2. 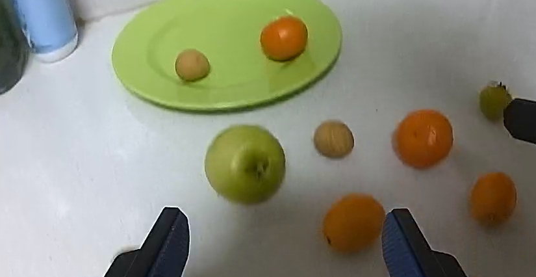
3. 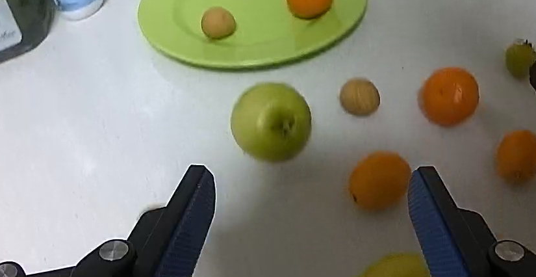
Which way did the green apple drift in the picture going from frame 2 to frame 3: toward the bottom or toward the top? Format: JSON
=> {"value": "toward the top"}
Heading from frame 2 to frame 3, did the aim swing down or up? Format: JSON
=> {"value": "down"}
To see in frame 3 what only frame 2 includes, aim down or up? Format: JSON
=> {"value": "up"}
